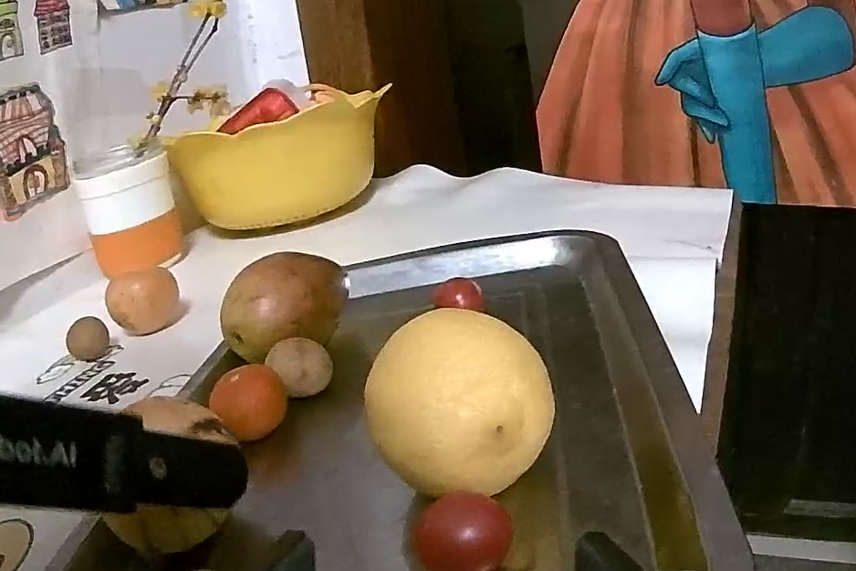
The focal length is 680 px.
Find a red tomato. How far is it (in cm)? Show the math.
Location: (463, 536)
Endpoints: (412, 538), (512, 538)
Span in the image = 512 - 412 = 100 px
True span ≈ 2.5 cm
Depth = focal length × true span / span in the image = 680 × 2.5 / 100 = 17.0 cm
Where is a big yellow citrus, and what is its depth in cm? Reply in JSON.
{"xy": [461, 427], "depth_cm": 18.1}
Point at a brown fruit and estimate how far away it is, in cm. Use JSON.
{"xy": [169, 529], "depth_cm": 19.3}
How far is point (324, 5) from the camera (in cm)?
63.1
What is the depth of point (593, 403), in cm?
24.3
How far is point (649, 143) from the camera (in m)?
0.792
